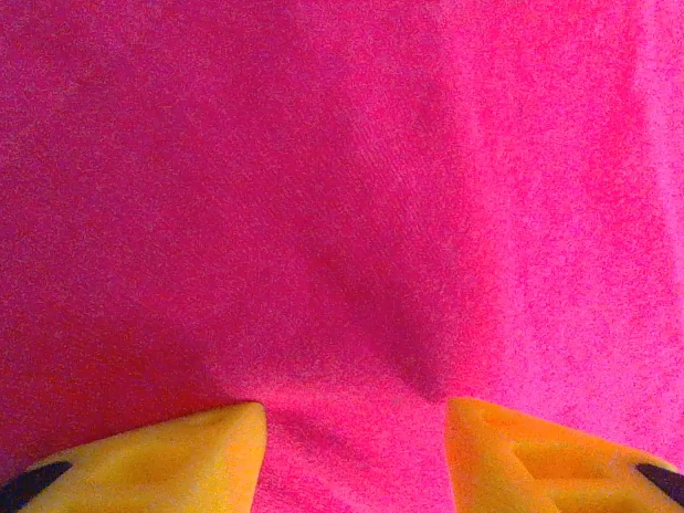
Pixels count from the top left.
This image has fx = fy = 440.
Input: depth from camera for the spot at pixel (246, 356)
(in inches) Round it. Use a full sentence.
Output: The spot at pixel (246, 356) is at a depth of 3in.
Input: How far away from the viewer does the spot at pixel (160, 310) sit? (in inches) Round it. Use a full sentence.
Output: The spot at pixel (160, 310) has a depth from the camera of 3in.
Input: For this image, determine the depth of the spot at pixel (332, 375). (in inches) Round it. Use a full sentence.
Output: The spot at pixel (332, 375) sits 3in from the camera.
